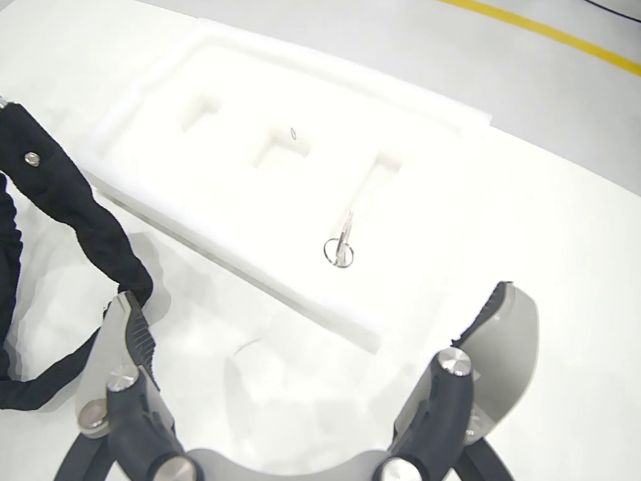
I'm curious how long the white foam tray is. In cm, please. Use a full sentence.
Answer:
Taking its longest dimension, the white foam tray measures about 32.2 centimetres.
